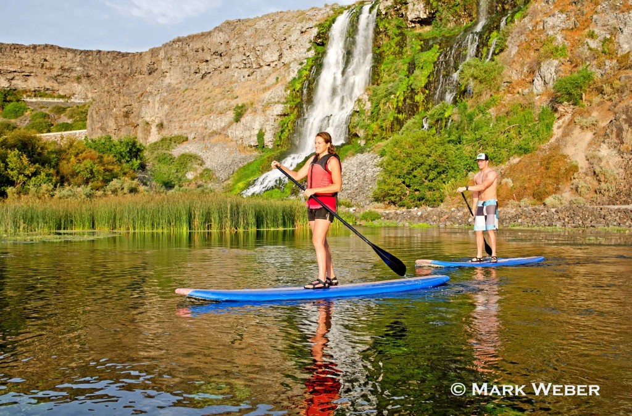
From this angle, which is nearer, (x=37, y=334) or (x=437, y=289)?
(x=37, y=334)

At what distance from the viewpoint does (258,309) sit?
7266 mm

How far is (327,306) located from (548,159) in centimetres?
2568

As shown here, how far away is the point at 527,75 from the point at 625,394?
113 ft

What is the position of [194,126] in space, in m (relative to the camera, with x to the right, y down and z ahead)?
(-14.35, -9.66, 70.88)

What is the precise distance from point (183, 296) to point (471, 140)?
94.3 ft

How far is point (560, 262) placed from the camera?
39.9 ft

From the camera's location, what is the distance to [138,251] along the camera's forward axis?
14.9 metres

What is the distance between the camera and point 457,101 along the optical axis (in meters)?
38.7

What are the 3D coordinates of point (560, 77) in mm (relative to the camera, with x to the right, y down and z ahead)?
(13532, -7253, 33375)

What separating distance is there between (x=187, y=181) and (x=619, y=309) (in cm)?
5383

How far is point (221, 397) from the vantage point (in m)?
4.10

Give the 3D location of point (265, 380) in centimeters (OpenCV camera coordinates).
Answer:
(-38, 128, 448)

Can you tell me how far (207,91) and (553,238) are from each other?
61.1 meters

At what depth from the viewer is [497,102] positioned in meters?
35.5

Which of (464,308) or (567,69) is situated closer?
(464,308)

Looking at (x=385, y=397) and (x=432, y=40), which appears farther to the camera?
(x=432, y=40)

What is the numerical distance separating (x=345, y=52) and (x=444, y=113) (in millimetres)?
19059

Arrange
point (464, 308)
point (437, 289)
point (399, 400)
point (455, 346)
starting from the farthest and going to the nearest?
point (437, 289), point (464, 308), point (455, 346), point (399, 400)

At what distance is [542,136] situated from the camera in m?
31.9

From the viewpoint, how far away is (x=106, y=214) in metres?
22.9

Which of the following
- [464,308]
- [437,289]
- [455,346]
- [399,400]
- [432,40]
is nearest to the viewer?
[399,400]

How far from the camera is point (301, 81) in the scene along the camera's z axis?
57.8m
